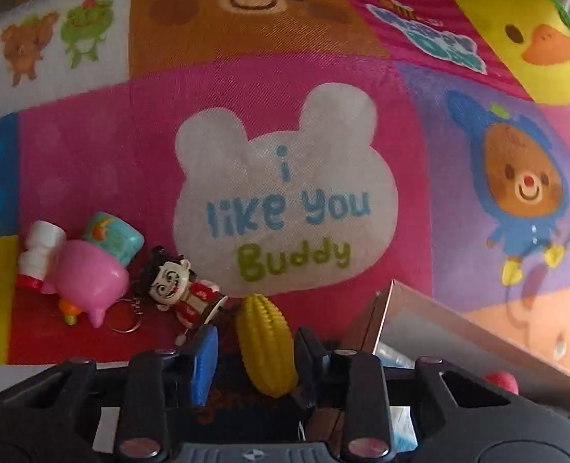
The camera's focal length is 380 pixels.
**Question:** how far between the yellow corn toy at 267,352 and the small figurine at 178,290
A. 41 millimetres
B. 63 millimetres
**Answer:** B.

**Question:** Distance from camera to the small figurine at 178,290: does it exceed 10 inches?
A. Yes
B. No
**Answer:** B.

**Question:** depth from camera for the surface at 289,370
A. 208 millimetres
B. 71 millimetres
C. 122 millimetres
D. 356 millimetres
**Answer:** A.

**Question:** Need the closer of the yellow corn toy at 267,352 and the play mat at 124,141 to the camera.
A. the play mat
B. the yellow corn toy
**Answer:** B.

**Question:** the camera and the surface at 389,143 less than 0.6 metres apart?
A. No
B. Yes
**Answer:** B.

